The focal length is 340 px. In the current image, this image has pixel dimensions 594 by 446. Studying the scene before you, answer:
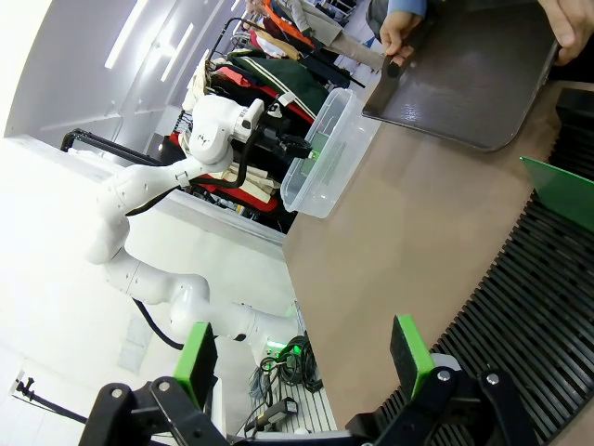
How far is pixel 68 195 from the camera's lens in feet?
5.631

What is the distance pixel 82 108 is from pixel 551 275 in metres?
3.364

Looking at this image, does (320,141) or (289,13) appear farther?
(289,13)

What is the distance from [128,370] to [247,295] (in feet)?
4.098

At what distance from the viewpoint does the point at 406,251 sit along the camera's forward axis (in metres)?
0.500

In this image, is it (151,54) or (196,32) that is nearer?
(151,54)

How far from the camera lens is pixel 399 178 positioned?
0.598 meters

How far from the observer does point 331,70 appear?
3121 mm

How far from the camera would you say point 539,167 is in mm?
232

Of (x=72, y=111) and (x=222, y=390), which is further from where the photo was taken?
(x=72, y=111)

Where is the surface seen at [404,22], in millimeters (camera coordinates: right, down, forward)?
(206, -401, 541)

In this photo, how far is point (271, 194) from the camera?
2108 mm

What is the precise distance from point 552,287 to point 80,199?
217.4 cm

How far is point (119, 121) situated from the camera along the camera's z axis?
3648mm

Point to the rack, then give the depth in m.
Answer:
(538, 308), 0.246 m

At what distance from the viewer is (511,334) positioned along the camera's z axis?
262 mm

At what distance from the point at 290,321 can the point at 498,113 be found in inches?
34.75

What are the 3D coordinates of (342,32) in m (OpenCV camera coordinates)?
(0.411, -1.831, 2.732)
